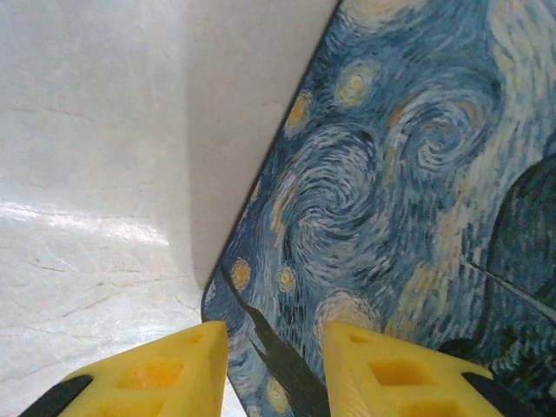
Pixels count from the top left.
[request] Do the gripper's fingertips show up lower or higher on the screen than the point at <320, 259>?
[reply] lower
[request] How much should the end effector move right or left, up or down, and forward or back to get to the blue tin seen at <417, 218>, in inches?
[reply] 1.3 inches to the right, then 1.3 inches up, then 0.2 inches forward
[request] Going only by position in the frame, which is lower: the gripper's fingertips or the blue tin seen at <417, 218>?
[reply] the gripper's fingertips
